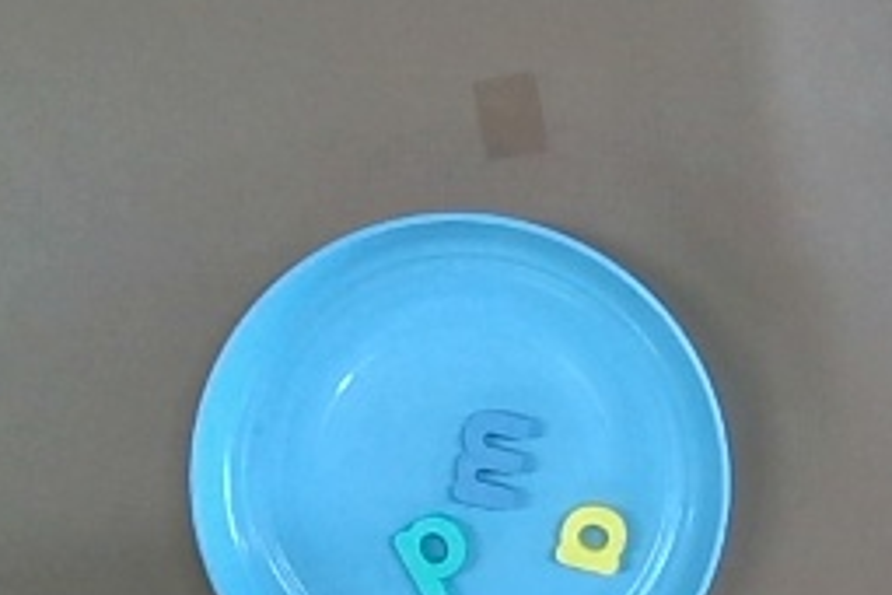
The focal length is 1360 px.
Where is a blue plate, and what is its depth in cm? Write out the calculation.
Pixel: (355, 372)
Edge pixels: (190, 481), (732, 481)
Size in the image = 732 - 190 = 542 px
Actual size: about 20.0 cm
Distance from the camera = focal length * actual size / size in the image = 1360 * 20.0 / 542 = 50.2 cm
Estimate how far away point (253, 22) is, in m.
0.508
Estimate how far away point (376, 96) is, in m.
0.510
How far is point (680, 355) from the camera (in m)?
0.497
